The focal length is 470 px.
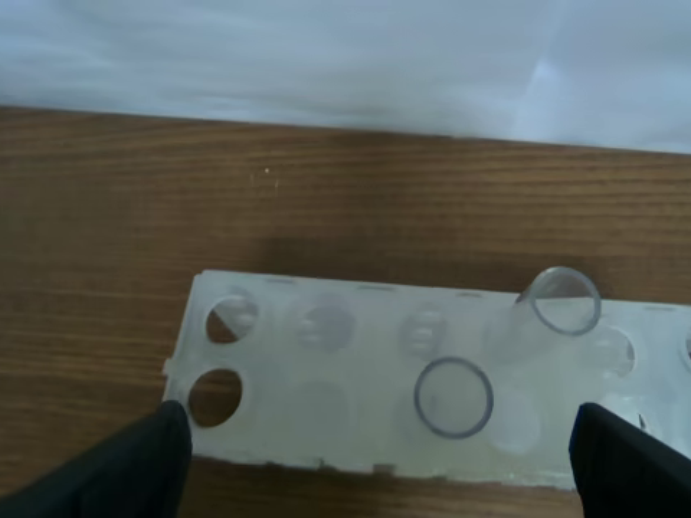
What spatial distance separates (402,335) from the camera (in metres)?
0.144

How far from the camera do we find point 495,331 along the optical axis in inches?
5.65

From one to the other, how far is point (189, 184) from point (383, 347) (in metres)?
0.194

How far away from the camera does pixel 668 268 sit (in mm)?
247

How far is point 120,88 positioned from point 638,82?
0.306m

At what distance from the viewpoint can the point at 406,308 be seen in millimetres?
147

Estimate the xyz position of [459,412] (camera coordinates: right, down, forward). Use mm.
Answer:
(34, 45, 135)

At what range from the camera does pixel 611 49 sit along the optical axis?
0.740 ft

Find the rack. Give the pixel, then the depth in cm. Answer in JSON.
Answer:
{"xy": [360, 376], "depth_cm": 14.0}

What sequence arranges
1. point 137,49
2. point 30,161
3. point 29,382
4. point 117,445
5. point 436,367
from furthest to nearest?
1. point 30,161
2. point 137,49
3. point 29,382
4. point 436,367
5. point 117,445

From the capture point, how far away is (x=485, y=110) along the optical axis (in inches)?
10.75

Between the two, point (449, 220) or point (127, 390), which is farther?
point (449, 220)

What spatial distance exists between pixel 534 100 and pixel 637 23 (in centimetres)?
6.2

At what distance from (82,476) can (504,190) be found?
0.841 feet

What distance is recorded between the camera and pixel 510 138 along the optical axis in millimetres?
291

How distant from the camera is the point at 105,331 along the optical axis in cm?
24.9

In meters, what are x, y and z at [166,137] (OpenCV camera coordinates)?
(-0.114, -0.078, 0.307)

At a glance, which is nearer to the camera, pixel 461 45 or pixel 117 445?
pixel 117 445
